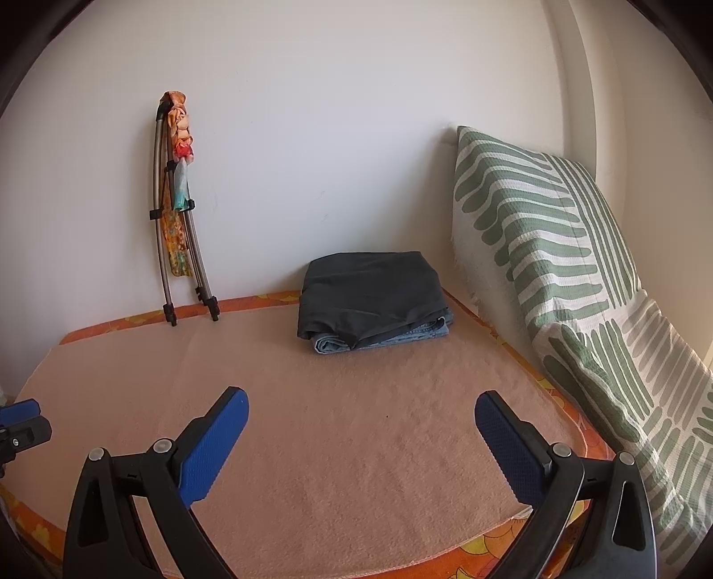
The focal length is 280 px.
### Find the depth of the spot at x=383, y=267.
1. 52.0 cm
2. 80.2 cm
1

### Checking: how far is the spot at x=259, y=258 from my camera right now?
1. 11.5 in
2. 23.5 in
2

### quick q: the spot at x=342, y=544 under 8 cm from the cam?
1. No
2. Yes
1

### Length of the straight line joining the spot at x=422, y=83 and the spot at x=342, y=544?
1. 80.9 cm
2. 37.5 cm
1

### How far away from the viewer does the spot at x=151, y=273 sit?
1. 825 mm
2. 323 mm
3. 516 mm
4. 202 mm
3

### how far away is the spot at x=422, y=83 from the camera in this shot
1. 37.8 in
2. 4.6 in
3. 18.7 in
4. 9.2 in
3

